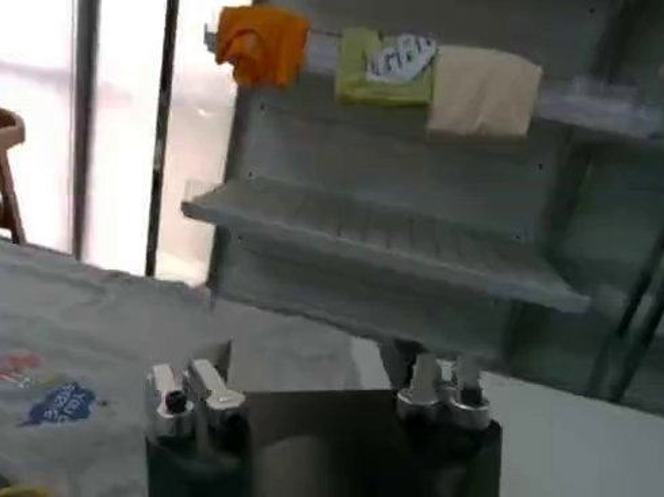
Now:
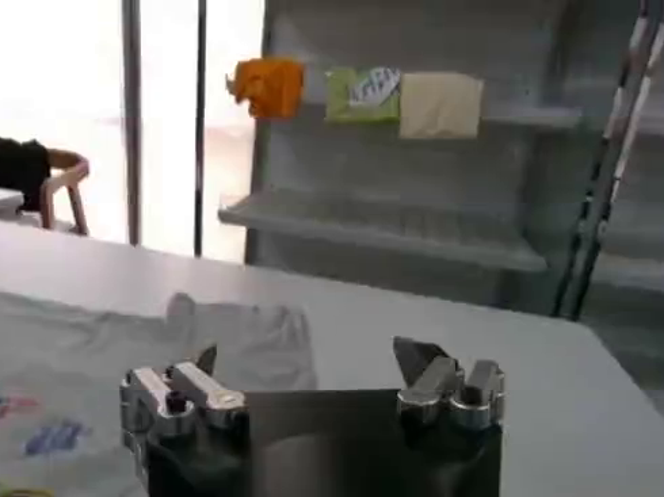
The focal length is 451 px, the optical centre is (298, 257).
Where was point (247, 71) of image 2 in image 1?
[234, 21]
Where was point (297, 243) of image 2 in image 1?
[275, 246]
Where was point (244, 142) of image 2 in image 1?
[220, 120]
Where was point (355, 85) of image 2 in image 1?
[376, 54]
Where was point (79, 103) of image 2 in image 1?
[19, 52]
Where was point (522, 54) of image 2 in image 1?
[567, 45]
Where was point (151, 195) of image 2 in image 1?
[102, 173]
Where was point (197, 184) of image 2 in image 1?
[156, 165]
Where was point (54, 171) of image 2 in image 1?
out of view
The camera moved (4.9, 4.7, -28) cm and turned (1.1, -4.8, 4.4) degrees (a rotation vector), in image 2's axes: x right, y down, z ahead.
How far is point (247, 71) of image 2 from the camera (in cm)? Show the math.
In image 1: (234, 21)
Lens distortion: small
With the camera's turn undone = (234, 21) rotated by (-1.1, 4.8, -4.4) degrees = (255, 38)
Shift in y = 38 - 71 = -33 px
Pixels from centre = 38 - 257 = -219 px
Depth = (focal length * move down - pixels from centre * move ahead) / shift = (451 * 4.7 - (-219) * (-28)) / (-33) = (2119.7 - 6132) / (-33) = -4012.3 / (-33) = 121.6 cm
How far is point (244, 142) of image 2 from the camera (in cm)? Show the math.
In image 1: (220, 120)
Lens distortion: small
With the camera's turn undone = (220, 120) rotated by (-1.1, 4.8, -4.4) degrees = (249, 136)
Shift in y = 136 - 142 = -6 px, too small to triangulate
Depth by eye: about 185.0 cm
